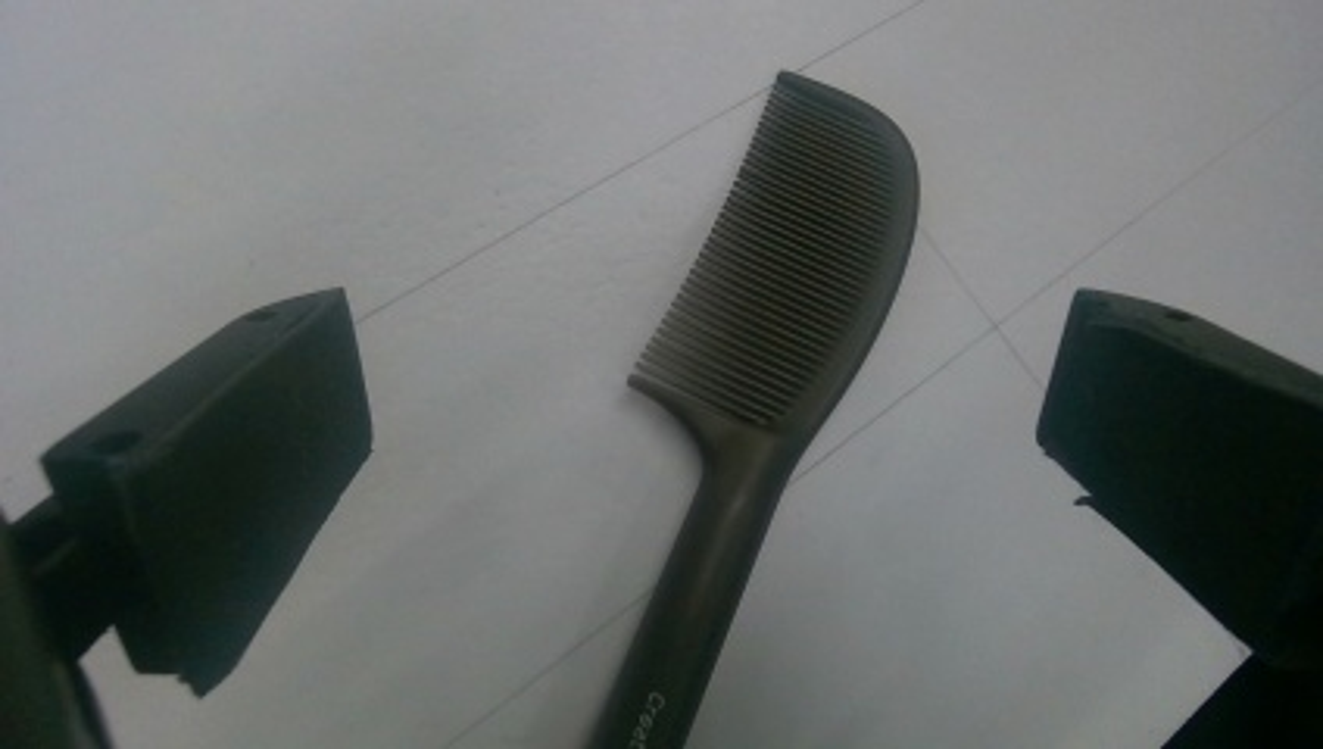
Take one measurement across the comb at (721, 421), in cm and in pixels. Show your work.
True size ≈ 4.4 cm
Edges: (631, 378), (797, 457)
Size in pixels = √((797 − 631)² + (457 − 378)²) = 184 px
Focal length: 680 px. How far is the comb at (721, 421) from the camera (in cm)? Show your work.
Depth = focal length × true size ÷ size in pixels = 680 × 4.4 ÷ 184 = 16.3 cm
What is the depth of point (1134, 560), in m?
0.18
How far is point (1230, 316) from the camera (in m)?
0.20
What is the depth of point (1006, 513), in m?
0.18
